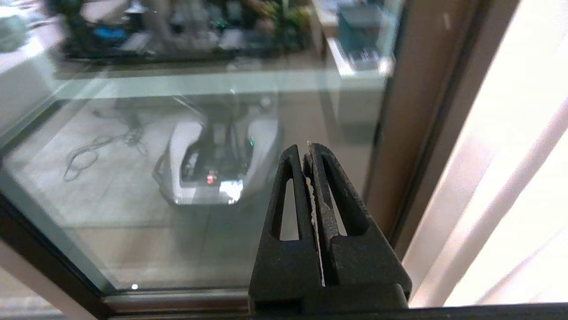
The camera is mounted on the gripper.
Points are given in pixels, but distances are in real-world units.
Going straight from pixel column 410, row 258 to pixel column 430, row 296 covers 9.7 cm.
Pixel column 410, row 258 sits 74.6 cm from the camera.
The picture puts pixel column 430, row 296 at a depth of 71.3 cm.
